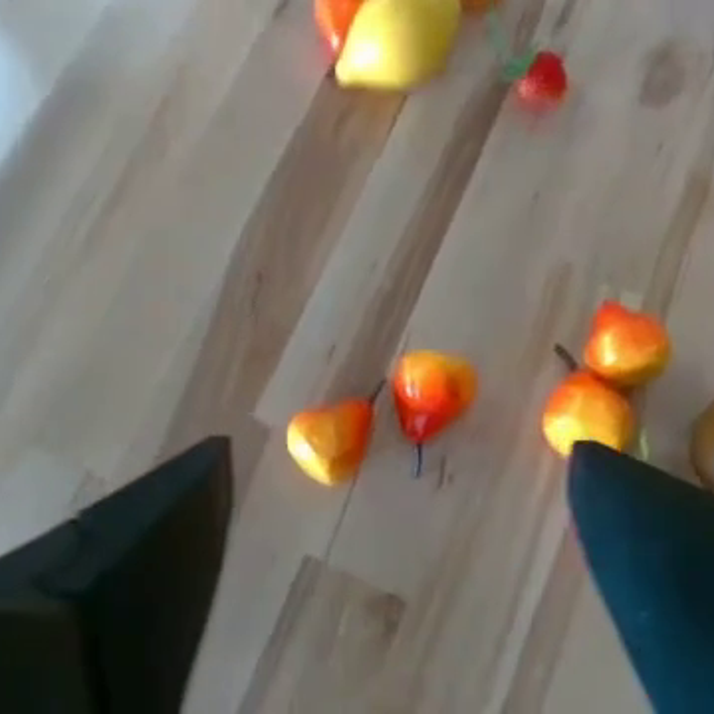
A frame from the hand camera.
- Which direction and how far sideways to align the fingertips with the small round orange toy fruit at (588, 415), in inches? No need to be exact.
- That's 3 in to the right.
